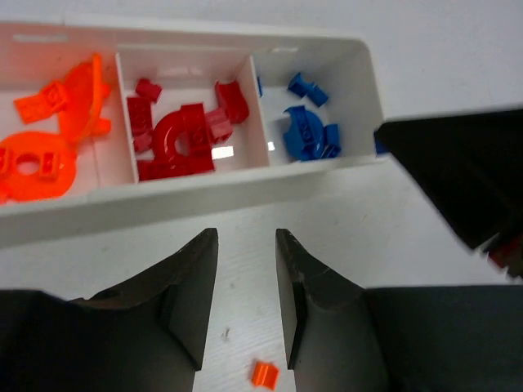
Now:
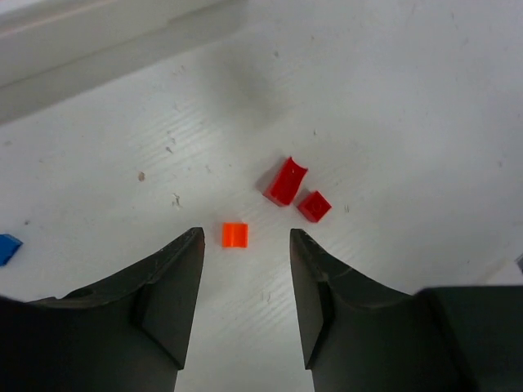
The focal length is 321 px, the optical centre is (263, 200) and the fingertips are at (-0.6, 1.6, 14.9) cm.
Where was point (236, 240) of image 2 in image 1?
[266, 380]
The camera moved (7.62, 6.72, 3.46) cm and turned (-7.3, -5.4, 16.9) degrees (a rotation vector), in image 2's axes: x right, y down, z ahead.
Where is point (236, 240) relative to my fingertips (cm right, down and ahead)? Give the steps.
Same point in image 1: (266, 380)
Lens distortion: small
Without the rotation = (266, 380) rotated by (7.3, 5.4, -16.9) degrees = (339, 320)
Parallax in x = 339 - 236 = 103 px
Pixels from centre = 339 - 263 = 76 px
Depth = (focal length * move right - pixels from centre * move ahead) / parallax = (321 * 7.62 - 76 * 3.46) / 103 = (2446.02 - 262.96) / 103 = 2183.06 / 103 = 21.2 cm
Right of the camera = (x - centre x) * depth / focal length = (236 - 263) * 21.2 / 321 = -1.8 cm
Down from the camera = (y - centre y) * depth / focal length = (240 - 200) * 21.2 / 321 = 2.6 cm
Offset = (right, down, depth) - fingertips = (-1.8, 2.6, 21.2) - (-0.6, 1.6, 14.9) = (-1.2, 1.0, 6.3) cm
Would closing now pinch that exact spot? no
